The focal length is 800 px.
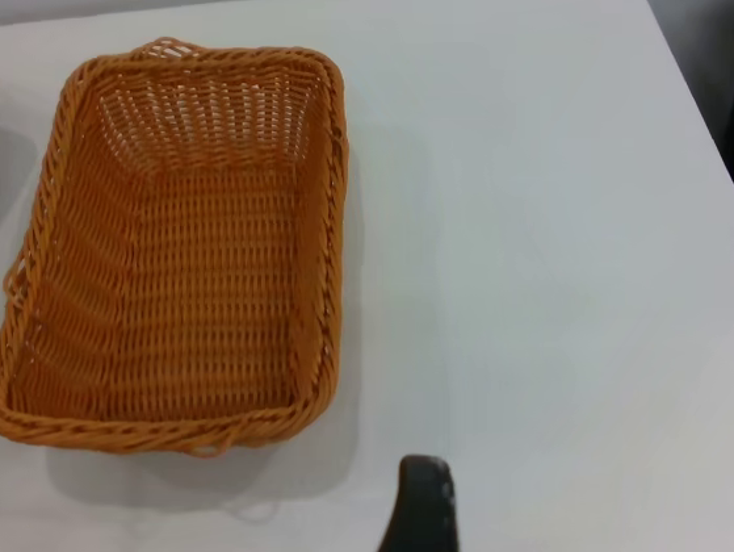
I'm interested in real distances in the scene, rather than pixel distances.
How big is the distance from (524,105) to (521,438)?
0.924ft

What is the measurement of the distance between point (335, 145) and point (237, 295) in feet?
0.405

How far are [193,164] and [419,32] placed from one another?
0.231 metres

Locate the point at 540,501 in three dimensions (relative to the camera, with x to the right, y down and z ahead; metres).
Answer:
(0.100, 0.131, 0.467)

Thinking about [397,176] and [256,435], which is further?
[397,176]

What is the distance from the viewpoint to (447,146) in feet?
2.043

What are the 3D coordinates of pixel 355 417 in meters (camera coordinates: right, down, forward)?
(-0.007, 0.088, 0.498)

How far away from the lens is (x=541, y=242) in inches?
22.40

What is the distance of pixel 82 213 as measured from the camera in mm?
540

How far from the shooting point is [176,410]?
0.503 meters

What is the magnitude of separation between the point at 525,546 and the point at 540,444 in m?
0.062

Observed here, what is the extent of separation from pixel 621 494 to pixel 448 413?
0.358 ft

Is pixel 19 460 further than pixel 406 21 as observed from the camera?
No

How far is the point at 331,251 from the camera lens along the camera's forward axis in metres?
0.477

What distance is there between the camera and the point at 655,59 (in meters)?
0.667

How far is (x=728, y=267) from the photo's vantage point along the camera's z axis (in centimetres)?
55.4

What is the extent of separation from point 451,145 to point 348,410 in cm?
23.6

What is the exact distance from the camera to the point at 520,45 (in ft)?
2.239

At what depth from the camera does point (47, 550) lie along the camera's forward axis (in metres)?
0.460

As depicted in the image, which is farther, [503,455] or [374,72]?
[374,72]

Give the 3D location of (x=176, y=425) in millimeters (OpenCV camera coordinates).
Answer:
(-99, 78, 412)
